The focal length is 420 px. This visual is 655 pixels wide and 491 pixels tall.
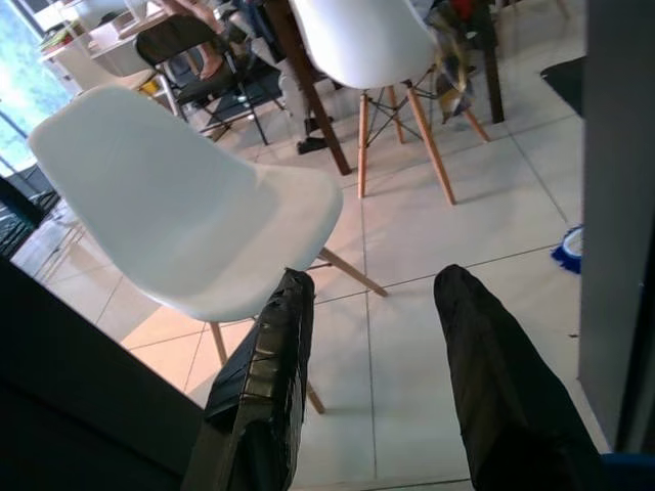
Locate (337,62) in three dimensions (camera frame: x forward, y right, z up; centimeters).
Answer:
(114.4, 1.3, 49.6)

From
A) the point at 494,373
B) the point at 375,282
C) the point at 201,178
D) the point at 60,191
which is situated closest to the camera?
the point at 494,373

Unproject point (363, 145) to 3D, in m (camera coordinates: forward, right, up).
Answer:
(1.381, 0.103, 0.324)

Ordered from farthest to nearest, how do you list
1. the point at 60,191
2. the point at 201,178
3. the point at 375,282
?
1. the point at 375,282
2. the point at 201,178
3. the point at 60,191

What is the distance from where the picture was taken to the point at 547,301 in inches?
37.19

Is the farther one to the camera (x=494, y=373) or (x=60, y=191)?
(x=60, y=191)

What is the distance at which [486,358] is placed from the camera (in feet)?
0.245

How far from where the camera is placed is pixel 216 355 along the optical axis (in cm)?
121.1

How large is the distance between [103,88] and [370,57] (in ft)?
2.094

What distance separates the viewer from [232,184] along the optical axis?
1.003 metres

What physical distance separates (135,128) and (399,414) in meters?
0.847

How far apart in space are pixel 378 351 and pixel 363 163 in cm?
67.3

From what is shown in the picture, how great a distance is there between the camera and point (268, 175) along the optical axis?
0.998m

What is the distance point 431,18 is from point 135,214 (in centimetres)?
86.4

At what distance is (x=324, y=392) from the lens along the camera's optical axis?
998 mm

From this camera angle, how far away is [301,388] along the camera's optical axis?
0.263 ft

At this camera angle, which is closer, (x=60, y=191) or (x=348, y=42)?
(x=60, y=191)

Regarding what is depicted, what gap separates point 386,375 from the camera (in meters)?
0.969

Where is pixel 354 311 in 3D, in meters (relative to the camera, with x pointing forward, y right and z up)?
(1.139, 0.060, -0.185)

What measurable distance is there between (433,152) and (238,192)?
0.597 metres

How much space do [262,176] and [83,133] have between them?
0.382m

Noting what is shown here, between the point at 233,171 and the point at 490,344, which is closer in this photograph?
the point at 490,344

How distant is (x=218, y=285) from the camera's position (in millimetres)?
794
